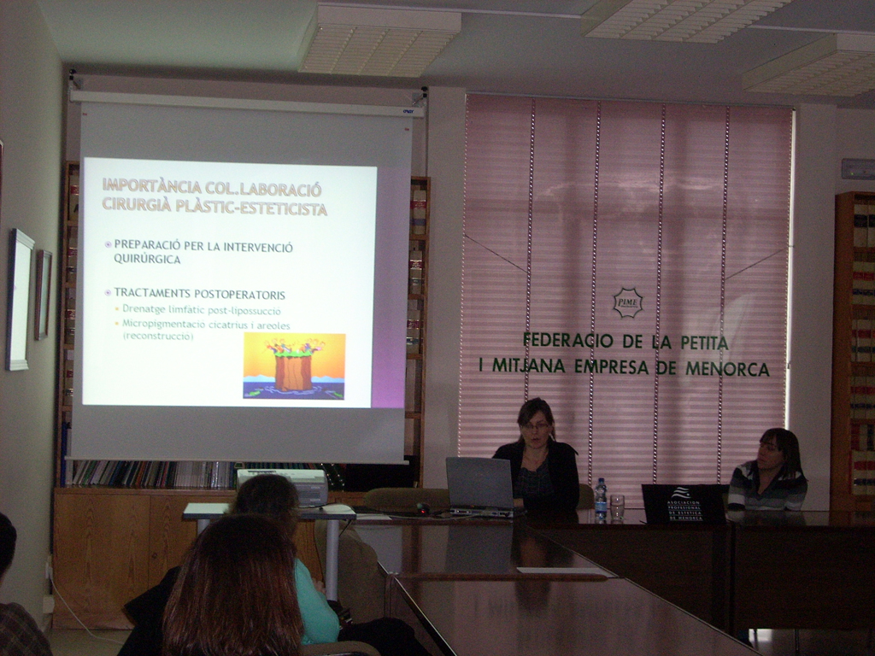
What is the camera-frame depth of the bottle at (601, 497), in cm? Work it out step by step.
Opposite edges: (600, 477), (601, 521)
True span across the view ≈ 20.2 cm
Span in the image = √((601 - 600)² + (521 - 477)²) = 44 px
Focal length ≈ 1640 px
Depth = focal length · true span / span in the image = 1640 · 20.2 / 44 = 752.9 cm
